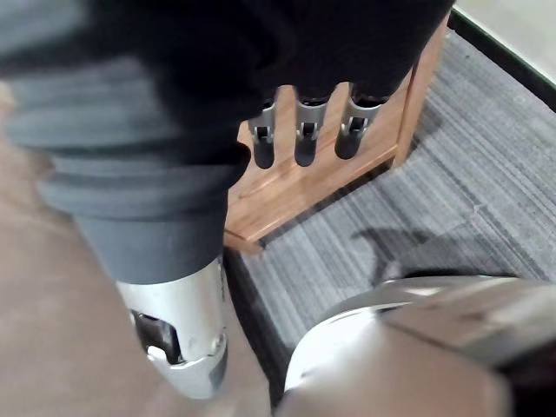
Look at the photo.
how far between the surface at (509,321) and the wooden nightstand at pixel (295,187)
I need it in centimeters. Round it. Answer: approx. 34 cm
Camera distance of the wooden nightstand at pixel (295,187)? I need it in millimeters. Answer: approx. 467 mm
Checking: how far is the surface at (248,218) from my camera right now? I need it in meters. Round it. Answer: approx. 0.48 m
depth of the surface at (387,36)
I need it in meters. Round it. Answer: approx. 0.05 m
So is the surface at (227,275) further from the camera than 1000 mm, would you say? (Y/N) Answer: N
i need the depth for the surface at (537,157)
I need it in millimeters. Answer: approx. 549 mm
